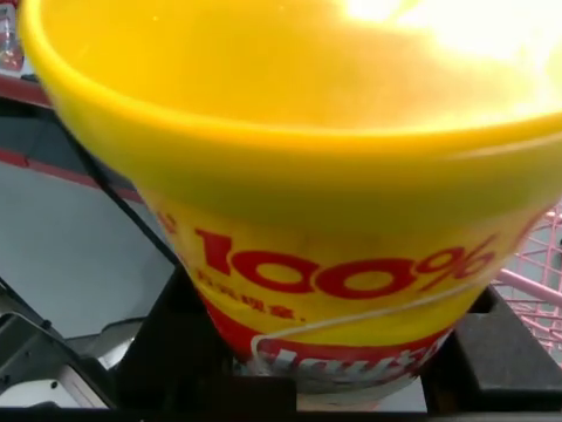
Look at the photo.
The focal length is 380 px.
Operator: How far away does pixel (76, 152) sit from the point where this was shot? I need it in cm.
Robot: 107 centimeters
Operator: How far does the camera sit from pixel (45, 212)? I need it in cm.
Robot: 113 centimeters
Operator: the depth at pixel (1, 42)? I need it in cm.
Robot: 66 centimeters
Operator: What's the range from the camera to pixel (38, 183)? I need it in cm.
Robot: 116 centimeters
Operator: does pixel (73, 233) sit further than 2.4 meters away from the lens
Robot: no
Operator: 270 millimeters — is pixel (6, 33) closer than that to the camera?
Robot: no
